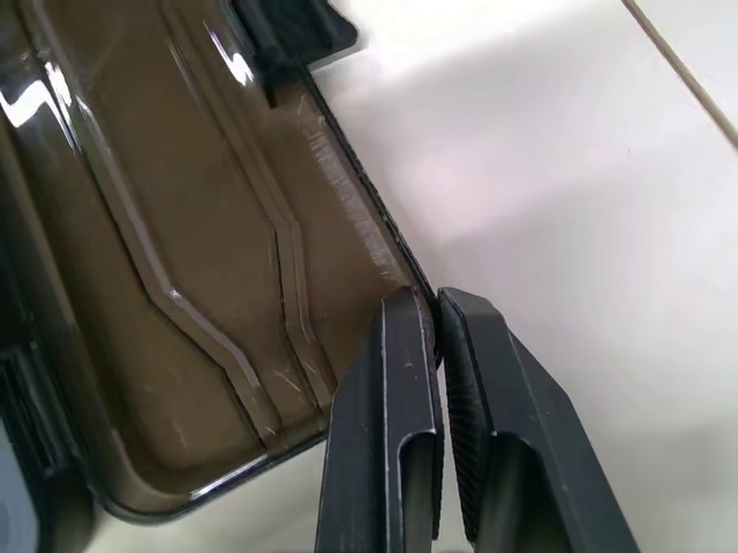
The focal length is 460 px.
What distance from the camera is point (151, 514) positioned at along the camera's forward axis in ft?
0.299

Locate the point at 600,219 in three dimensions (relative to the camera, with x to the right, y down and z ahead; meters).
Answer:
(0.060, -0.014, 0.115)

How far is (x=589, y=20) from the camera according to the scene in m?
0.128

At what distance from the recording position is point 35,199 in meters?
0.110

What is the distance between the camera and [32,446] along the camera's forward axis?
9.2 cm

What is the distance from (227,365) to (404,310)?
43mm

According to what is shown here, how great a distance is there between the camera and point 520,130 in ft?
0.398

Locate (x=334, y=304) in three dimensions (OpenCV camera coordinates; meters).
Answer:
(-0.006, 0.006, 0.102)

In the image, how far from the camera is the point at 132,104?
0.377 ft

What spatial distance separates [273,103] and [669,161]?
103mm

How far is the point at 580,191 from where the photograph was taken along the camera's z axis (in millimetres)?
116

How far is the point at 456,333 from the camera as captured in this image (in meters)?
0.078

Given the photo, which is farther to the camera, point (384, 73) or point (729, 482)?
point (384, 73)

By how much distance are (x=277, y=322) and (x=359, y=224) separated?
0.096 feet

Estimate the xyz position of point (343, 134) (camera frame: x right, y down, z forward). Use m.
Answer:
(-0.005, -0.035, 0.112)

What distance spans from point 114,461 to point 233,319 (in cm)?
3.8

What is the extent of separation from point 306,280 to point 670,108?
107mm

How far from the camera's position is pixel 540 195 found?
116 millimetres

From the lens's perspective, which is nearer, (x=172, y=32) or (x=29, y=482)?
(x=29, y=482)

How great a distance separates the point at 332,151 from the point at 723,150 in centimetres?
10.1
